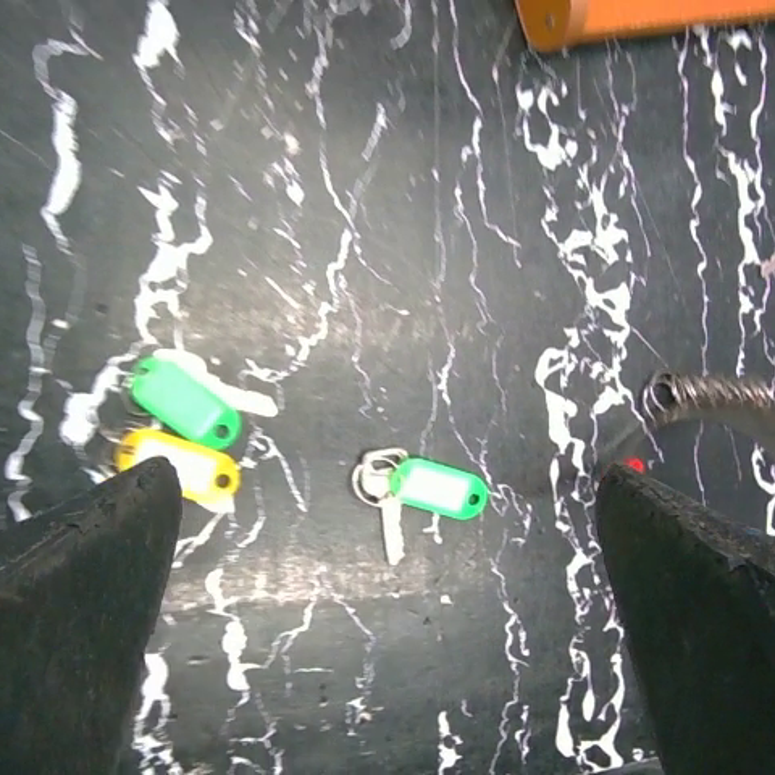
the green key at 170,394 how wide
(A) 180 mm (B) 22 mm (C) 44 mm (D) 89 mm
B
What is the true length of the green key at 170,394, not its size in pixels?
(A) 18 mm (B) 79 mm (C) 30 mm (D) 48 mm
D
From where this photo was taken, how far away is the green key at 170,394?
(A) 400 mm (B) 196 mm (C) 280 mm
C
